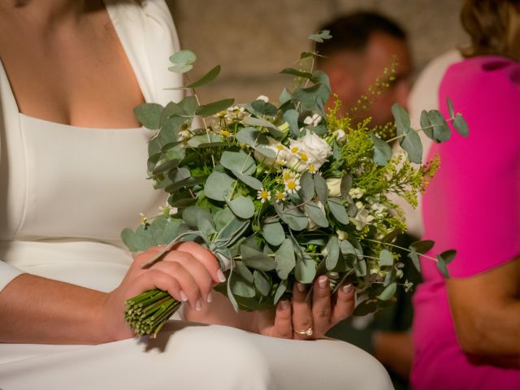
Is the bridal bouquet seen at column 283, row 192 small enough across to fit a 23 centimetres opening? (Y/N)
N

In the real world, how wide is the bouquet stem bundle seen at column 149, row 311? A rough figure will do. Spell it out.
six centimetres

Compute the depth of the bouquet stem bundle seen at column 149, row 311 in camera coordinates. A rough figure will do. Spell it out.
one hundred twenty-eight centimetres

